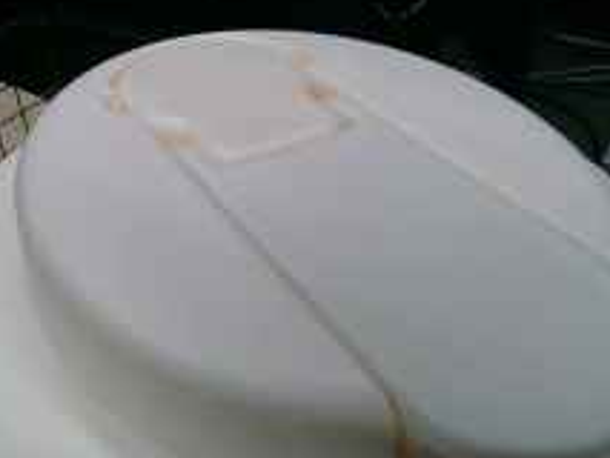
Measure the surface at column 393, row 135 to the surface at column 113, row 178, straight line. (Unit: inches) Just the number.
=> 1.4
What's the distance between the surface at column 178, row 190 and the surface at column 562, row 75 in inches? Just the number.
=> 79.2
Identify whichever of the surface at column 416, row 87 and the surface at column 562, row 75 lies farther from the camera.
=> surface at column 562, row 75
For this image, determine the depth of the surface at column 178, row 190. (Unit: inches) Just the number.
=> 2.7
Depth to the surface at column 577, row 218, please. (Unit: inches) Just the number.
=> 3.0
